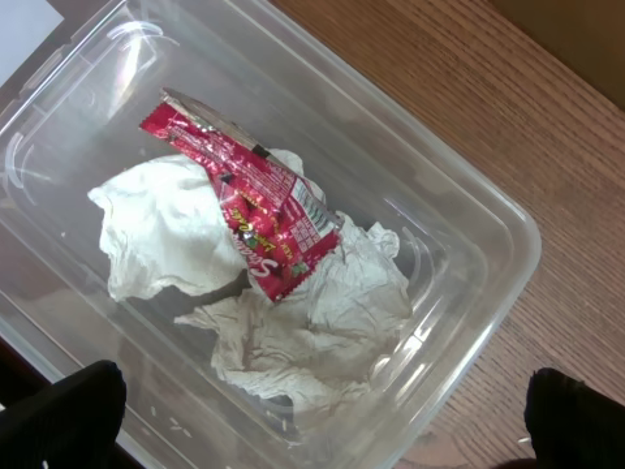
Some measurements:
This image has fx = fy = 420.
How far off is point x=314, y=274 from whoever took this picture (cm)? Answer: 26.3 cm
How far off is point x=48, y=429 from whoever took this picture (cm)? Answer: 7.2 cm
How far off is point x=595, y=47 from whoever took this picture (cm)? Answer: 27.4 cm
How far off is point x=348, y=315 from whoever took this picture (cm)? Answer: 26.3 cm
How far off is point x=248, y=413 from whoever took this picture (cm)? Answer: 27.8 cm
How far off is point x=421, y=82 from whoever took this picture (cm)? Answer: 29.8 cm
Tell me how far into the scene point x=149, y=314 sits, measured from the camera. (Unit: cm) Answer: 28.5 cm
